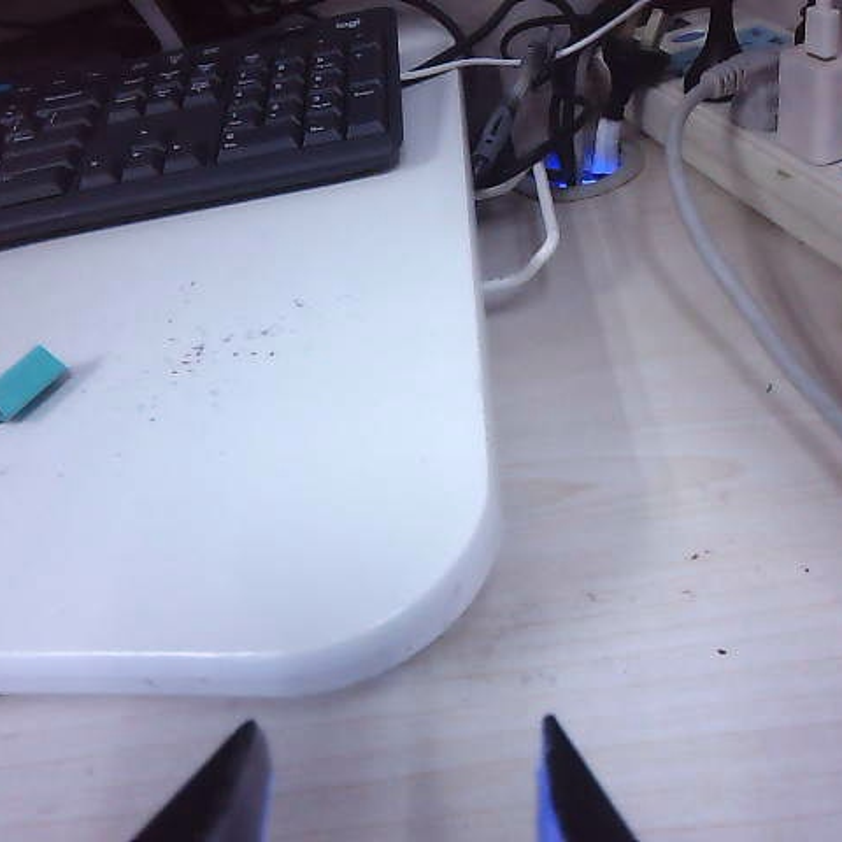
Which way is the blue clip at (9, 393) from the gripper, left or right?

left

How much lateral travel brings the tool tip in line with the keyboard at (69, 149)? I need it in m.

left: 0.188 m

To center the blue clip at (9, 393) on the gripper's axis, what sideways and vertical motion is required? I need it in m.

left: 0.145 m / down: 0.045 m

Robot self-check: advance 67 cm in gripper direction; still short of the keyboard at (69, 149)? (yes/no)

no

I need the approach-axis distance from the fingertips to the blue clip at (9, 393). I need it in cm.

approx. 15.7 cm

